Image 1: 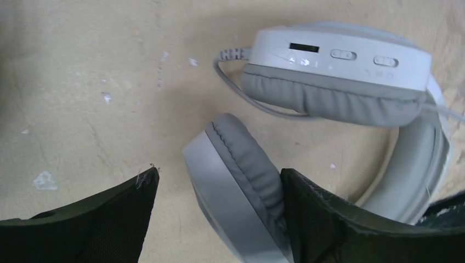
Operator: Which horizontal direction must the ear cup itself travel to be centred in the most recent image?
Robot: Left
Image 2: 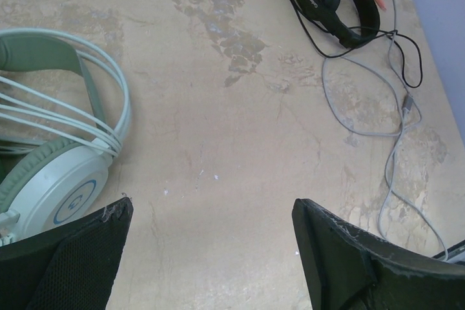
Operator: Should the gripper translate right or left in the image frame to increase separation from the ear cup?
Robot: Right
